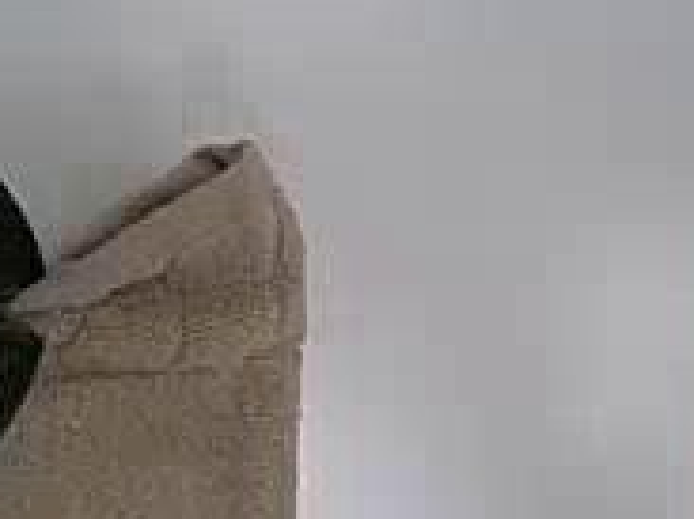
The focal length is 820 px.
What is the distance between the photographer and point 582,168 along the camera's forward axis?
400 millimetres

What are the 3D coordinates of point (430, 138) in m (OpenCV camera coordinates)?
(0.032, -0.046, 0.320)

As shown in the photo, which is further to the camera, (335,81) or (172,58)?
(335,81)

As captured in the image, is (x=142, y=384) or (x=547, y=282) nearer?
(x=142, y=384)

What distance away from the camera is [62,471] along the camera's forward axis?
0.746 ft

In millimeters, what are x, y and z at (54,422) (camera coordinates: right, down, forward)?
(-81, 46, 223)

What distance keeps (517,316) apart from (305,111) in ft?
0.52

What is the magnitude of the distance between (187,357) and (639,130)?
0.29 metres

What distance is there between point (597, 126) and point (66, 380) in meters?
0.28

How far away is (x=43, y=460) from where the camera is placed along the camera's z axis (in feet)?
0.73

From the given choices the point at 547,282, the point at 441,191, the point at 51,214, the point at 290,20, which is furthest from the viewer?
the point at 547,282

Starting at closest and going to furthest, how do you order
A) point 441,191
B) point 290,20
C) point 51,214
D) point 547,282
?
1. point 51,214
2. point 290,20
3. point 441,191
4. point 547,282

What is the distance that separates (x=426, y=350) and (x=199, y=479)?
11.6 cm

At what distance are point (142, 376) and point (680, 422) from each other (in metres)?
0.40

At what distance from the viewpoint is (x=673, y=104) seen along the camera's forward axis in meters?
0.45

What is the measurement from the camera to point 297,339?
0.915ft

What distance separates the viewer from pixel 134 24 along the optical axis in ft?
0.74

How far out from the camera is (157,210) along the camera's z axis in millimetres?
232

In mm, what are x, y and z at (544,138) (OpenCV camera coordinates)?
(87, -53, 373)

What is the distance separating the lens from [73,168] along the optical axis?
21.9 centimetres

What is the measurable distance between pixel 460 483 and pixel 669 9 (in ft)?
0.87

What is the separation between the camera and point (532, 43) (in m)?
0.36

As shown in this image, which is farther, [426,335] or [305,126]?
[426,335]
